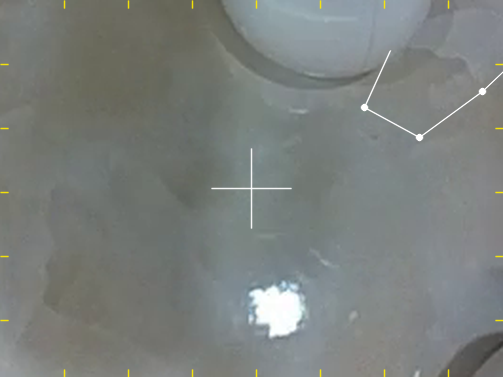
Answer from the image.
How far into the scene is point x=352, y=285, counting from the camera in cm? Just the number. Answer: 11.7
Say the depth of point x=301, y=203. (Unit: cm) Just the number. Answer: 11.8
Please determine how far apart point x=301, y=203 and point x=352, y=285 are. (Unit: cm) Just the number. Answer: 1.8
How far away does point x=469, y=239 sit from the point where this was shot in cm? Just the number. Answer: 12.0
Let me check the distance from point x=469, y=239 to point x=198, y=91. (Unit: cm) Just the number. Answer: 5.9
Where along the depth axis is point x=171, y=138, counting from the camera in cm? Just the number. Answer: 11.8
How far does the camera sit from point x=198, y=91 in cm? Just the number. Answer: 12.0
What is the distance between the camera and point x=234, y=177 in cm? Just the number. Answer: 11.8
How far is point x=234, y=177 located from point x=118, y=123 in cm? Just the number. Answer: 2.4
